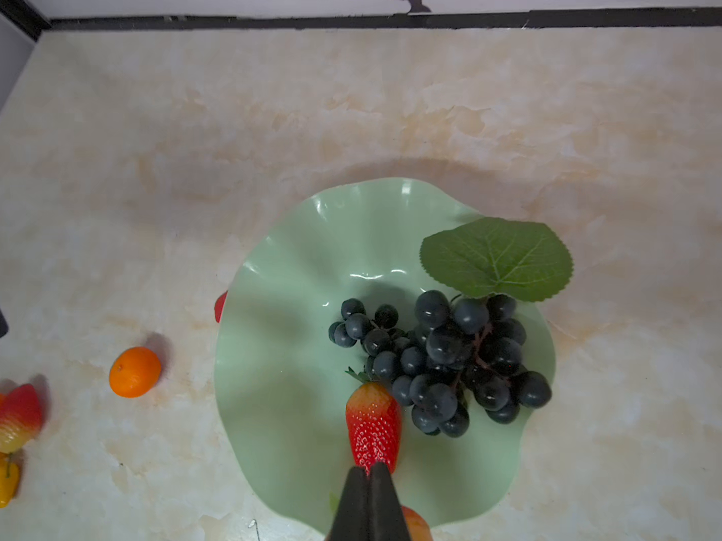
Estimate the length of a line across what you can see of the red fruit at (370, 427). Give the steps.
Actual size ≈ 3.7 cm
Edge pixels: (348, 427), (401, 427)
Size in pixels = 401 - 348 = 53 px
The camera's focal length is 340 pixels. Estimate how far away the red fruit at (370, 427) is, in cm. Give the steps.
Distance = focal length × actual size / size in pixels = 340 × 3.7 / 53 = 23.7 cm
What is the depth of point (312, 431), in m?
0.265
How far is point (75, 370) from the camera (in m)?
0.356
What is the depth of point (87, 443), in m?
0.331
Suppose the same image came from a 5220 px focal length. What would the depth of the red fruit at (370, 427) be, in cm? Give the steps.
Distance = focal length × actual size / size in pixels = 5220 × 3.7 / 53 = 364.4 cm
